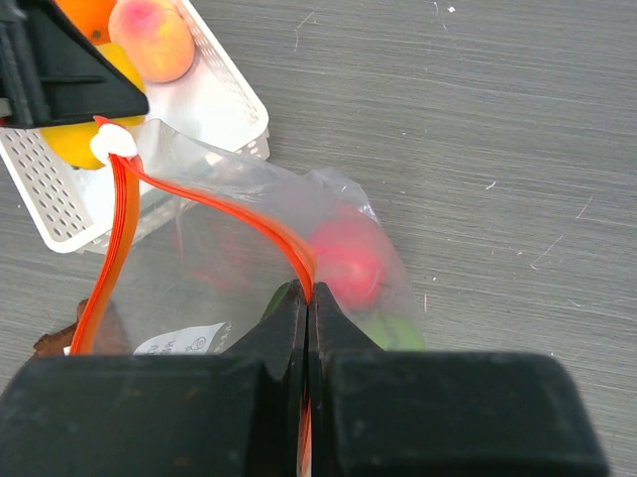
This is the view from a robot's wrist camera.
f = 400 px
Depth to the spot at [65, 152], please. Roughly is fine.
26 centimeters from the camera.
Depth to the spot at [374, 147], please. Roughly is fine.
41 centimeters from the camera.
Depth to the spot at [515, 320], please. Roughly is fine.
37 centimeters from the camera.
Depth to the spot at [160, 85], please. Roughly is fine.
43 centimeters from the camera.
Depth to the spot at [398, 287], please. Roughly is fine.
37 centimeters from the camera.
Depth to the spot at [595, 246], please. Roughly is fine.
38 centimeters from the camera.
